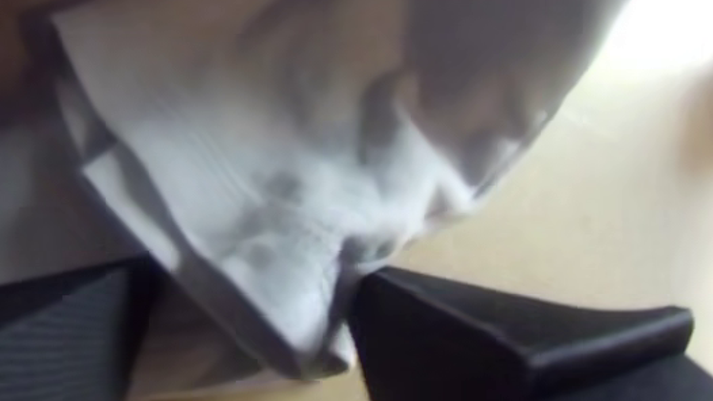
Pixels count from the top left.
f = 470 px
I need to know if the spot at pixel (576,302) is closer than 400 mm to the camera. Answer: yes
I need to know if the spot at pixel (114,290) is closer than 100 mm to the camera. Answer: yes
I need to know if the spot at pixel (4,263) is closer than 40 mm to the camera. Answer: no
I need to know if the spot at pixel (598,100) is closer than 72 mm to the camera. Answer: no
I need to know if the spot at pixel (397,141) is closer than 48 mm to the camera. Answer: no
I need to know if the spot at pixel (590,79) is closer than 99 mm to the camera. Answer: no
